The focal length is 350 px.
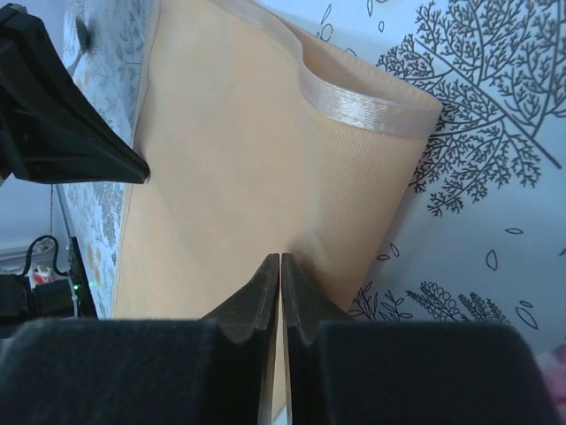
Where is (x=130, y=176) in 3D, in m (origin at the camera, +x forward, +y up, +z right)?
(0.270, 0.031, -0.119)

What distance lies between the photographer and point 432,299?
0.107 meters

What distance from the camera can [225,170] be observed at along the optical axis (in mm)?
189

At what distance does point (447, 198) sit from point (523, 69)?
0.121 ft

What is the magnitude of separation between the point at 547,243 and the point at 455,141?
0.115ft

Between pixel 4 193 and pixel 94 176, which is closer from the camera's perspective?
pixel 94 176

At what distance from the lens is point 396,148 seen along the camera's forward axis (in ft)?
0.329

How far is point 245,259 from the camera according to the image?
0.183 meters

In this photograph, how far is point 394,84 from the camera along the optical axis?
106mm

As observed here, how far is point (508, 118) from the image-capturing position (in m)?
0.087

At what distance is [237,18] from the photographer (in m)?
0.170

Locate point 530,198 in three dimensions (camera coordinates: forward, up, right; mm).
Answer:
(85, 4, 61)

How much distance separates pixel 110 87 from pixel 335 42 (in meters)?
0.297

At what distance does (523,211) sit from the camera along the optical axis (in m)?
0.087

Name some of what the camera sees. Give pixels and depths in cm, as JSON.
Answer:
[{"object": "napkin", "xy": [231, 142], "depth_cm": 18.2}]

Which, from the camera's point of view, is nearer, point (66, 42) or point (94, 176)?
point (94, 176)

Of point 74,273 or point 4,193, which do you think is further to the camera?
point 4,193
